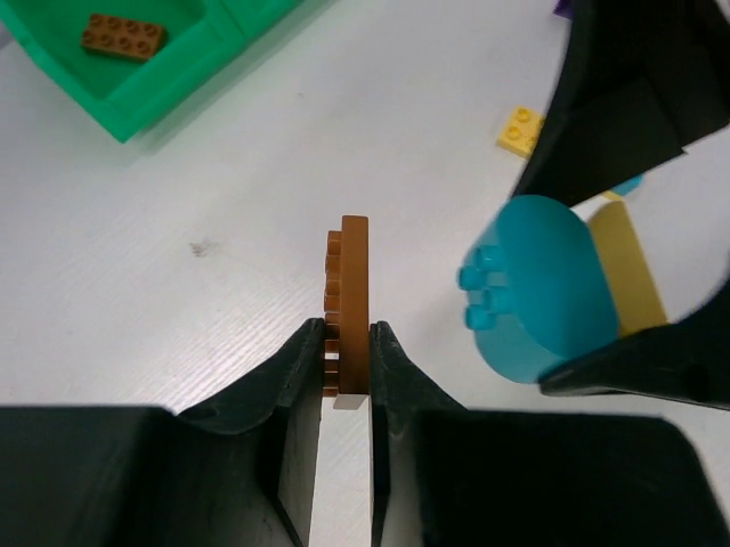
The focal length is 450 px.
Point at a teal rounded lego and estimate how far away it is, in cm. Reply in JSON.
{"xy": [541, 310], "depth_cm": 14.2}
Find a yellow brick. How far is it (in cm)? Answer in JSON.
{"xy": [520, 133], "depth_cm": 31.5}
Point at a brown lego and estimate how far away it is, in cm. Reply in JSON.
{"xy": [346, 267], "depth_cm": 15.4}
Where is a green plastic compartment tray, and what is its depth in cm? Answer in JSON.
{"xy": [126, 94], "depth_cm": 30.5}
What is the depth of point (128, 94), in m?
0.306
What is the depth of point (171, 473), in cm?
4.1
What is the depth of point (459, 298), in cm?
30.7
